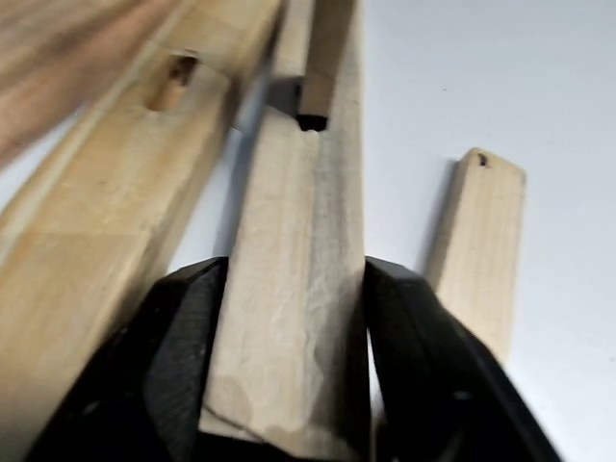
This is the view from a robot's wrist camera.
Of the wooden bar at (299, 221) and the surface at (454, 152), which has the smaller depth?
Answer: The wooden bar at (299, 221).
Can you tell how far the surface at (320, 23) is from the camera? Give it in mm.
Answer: 83 millimeters.
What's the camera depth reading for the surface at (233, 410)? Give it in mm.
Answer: 71 millimeters.
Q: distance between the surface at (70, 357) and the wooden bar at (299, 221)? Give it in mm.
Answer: 69 millimeters.
